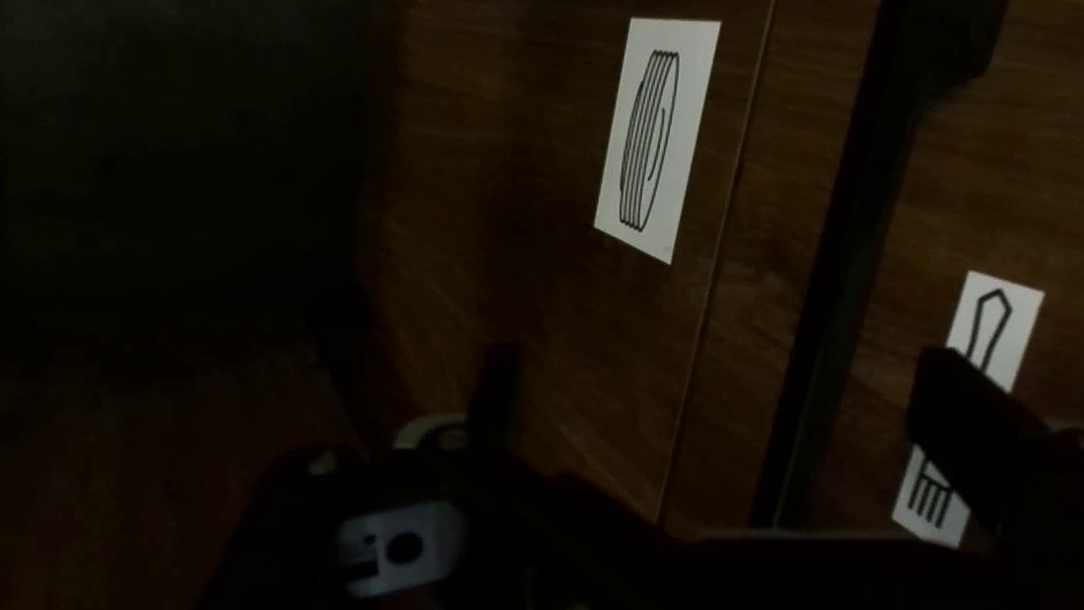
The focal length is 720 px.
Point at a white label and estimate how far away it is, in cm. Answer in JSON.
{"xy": [669, 55], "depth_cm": 29.5}
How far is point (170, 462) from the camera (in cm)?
45.3
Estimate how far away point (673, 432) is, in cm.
29.1
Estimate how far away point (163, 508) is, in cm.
40.8
